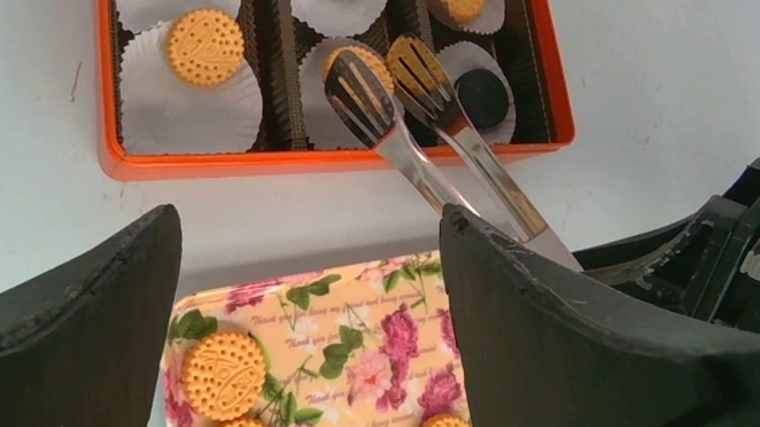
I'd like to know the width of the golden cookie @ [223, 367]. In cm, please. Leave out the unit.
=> 4.6
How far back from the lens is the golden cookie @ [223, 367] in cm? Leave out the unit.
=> 32.4
